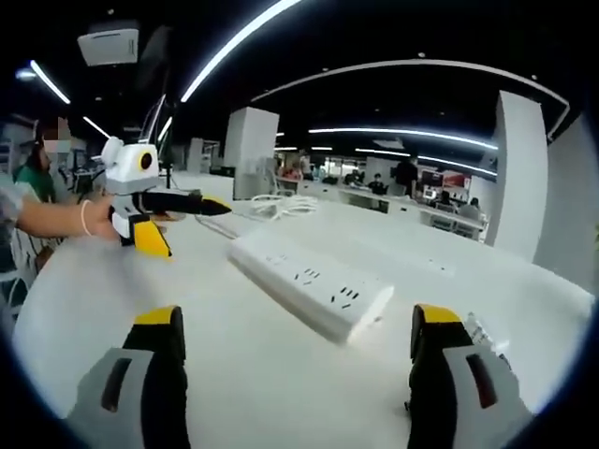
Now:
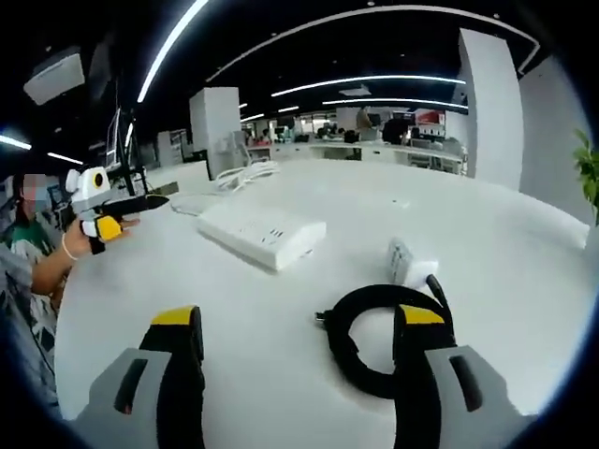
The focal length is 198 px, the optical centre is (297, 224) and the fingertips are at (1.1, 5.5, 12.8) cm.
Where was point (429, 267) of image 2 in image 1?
[503, 348]
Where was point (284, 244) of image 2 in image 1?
[364, 313]
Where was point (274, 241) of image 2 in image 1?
[348, 304]
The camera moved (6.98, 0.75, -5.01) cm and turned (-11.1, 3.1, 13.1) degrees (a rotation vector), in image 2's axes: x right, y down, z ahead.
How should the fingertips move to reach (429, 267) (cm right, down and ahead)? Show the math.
Same point in image 1: (503, 348)
Lens distortion: too large to triangulate
Estimated depth ≈ 13.6 cm
Right of the camera ≈ 11.0 cm
Down from the camera ≈ 3.7 cm
From the fingertips = (right, down, depth) − fingertips = (11.0, 3.7, 13.6) − (1.1, 5.5, 12.8) = (9.9, -1.8, 0.8) cm
Between the fingers? no
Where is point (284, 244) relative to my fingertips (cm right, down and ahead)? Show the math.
Same point in image 1: (364, 313)
Lens distortion: too large to triangulate
Estimated depth ≈ 20.4 cm
Right of the camera = (x − centre x) × depth ÷ focal length = (284 − 297) × 20.4 ÷ 198 = -1.3 cm
Down from the camera = (y − centre y) × depth ÷ focal length = (244 − 224) × 20.4 ÷ 198 = 2.1 cm
From the fingertips = (right, down, depth) − fingertips = (-1.3, 2.1, 20.4) − (1.1, 5.5, 12.8) = (-2.4, -3.4, 7.6) cm
Between the fingers? no
